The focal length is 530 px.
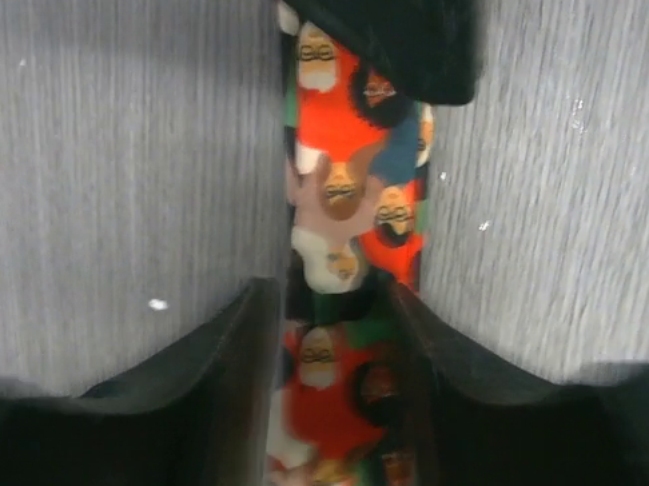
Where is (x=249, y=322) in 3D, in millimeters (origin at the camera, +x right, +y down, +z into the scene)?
(-16, 16, 110)

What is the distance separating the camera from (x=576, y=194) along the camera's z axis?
14.3 cm

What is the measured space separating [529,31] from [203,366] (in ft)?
0.380

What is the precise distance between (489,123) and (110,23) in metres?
0.110

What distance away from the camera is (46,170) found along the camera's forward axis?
16.2 cm

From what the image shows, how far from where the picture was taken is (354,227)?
134 millimetres

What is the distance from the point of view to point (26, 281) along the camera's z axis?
17.2 centimetres

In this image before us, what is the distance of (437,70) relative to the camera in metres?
0.087

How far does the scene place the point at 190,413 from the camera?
0.214 feet

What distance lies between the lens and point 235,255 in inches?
6.33

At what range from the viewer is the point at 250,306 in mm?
120

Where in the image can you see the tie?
(346, 186)

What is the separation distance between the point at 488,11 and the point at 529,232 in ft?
0.202

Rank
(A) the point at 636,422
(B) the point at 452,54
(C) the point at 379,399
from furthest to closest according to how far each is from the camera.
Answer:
(C) the point at 379,399 > (B) the point at 452,54 > (A) the point at 636,422

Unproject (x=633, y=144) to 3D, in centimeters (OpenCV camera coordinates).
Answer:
(8.4, -2.7, 13.8)

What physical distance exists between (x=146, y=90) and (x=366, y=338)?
94 mm

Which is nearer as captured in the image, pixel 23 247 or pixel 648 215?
pixel 648 215

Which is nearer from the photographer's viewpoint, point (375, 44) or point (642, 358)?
point (375, 44)
